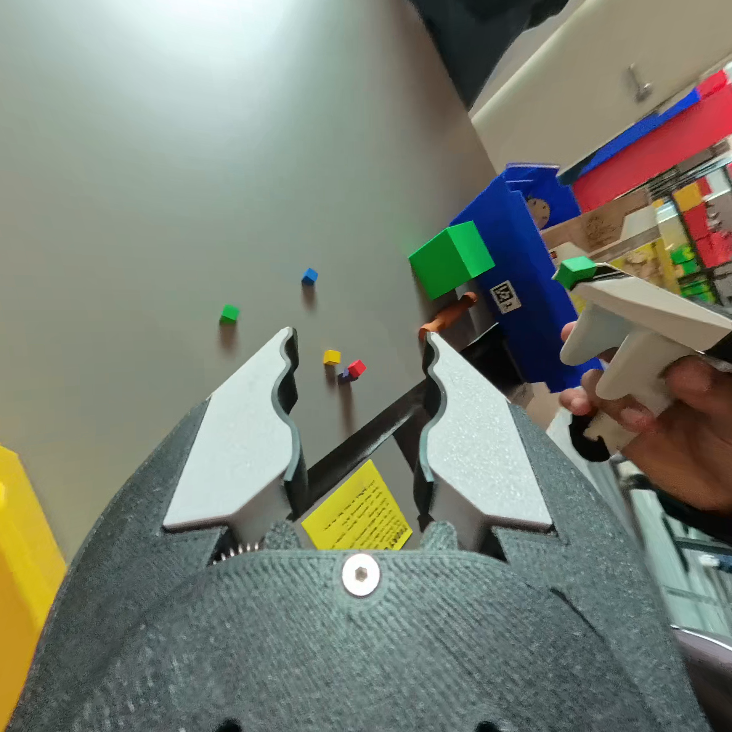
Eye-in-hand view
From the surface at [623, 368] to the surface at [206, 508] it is 193 mm.
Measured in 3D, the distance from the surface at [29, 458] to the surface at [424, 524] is 279 mm.
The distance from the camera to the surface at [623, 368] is 159 mm.
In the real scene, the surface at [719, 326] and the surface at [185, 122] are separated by 369 mm, point to point.
